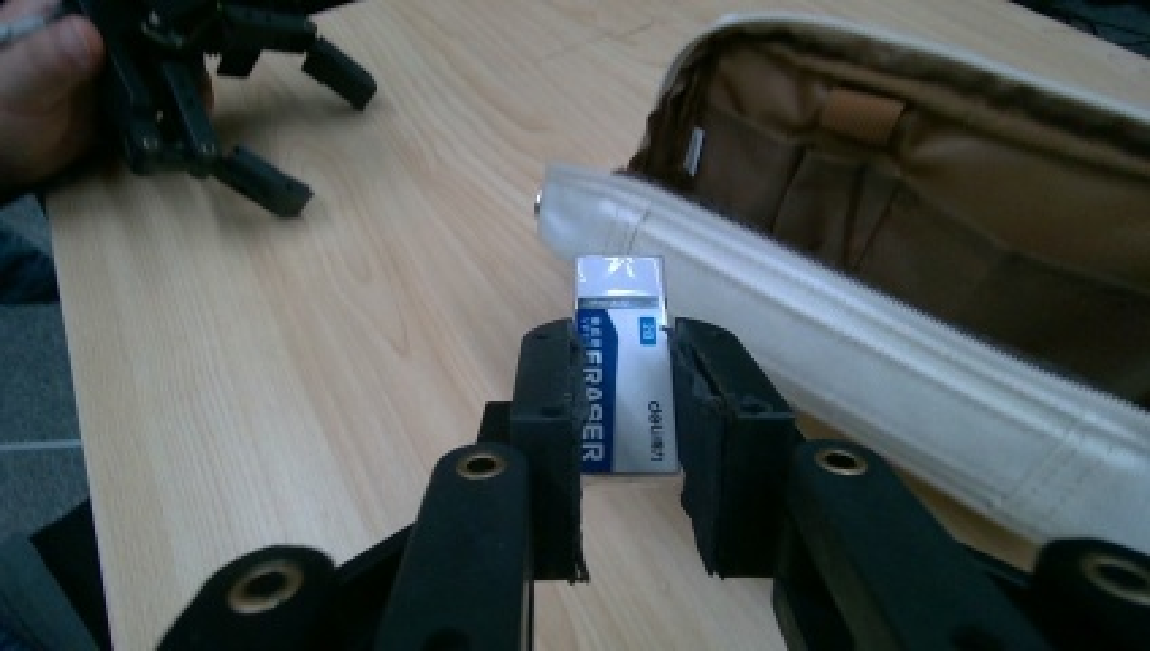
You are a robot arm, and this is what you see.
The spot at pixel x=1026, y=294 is 1.9 in above the table.
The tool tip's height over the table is 4.5 in.
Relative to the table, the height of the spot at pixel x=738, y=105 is 2.7 in.
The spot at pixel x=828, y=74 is 3.6 in above the table.
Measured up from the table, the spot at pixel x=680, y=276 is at 3.1 in.
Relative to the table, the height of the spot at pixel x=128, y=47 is 3.0 in.
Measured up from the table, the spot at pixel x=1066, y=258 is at 2.5 in.
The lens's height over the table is 8.2 in.
